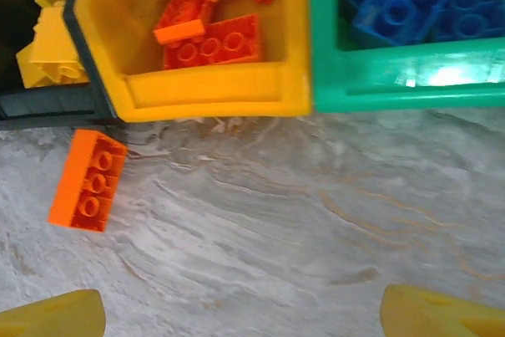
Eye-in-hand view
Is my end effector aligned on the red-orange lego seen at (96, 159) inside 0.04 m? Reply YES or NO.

NO

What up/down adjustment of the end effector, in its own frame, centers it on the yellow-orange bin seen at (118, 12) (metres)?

up 0.080 m

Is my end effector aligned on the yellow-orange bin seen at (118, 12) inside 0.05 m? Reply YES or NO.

NO

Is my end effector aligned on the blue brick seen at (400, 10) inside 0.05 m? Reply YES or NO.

NO

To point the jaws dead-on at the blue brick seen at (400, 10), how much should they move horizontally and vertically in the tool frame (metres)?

right 0.082 m; up 0.080 m

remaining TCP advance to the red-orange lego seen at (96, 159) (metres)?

0.129 m

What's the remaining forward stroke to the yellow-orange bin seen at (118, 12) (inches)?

5.5 in

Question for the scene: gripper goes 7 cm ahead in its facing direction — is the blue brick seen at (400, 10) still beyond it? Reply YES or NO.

YES

